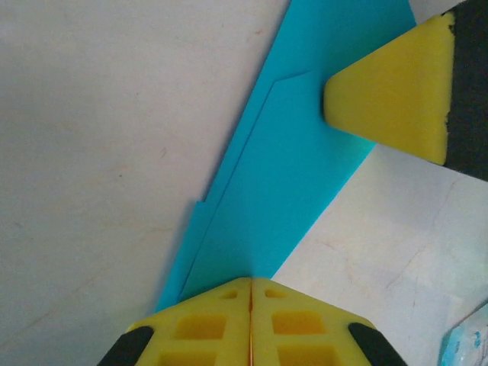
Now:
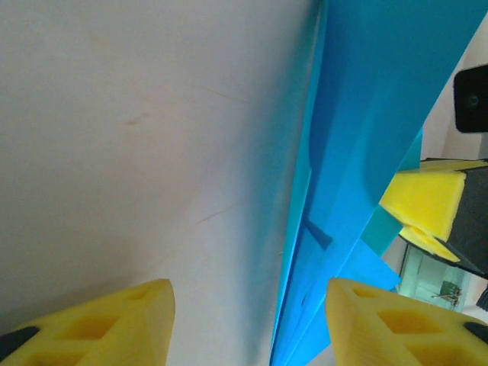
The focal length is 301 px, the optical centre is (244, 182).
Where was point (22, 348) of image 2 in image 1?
on the gripper
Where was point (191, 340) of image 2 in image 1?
out of view
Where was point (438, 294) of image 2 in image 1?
out of view
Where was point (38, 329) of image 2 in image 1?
on the gripper
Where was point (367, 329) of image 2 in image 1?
on the gripper
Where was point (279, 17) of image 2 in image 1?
out of view
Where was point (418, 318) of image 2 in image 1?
on the gripper
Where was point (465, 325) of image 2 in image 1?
on the gripper
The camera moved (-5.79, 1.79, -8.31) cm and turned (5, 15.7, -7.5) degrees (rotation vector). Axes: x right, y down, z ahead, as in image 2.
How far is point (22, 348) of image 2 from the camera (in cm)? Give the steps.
Same point in image 1: it moves with the camera, so can't triangulate
Depth ≈ 5.7 cm
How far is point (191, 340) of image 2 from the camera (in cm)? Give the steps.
Same point in image 1: out of view, so can't triangulate
Depth ≈ 12.4 cm
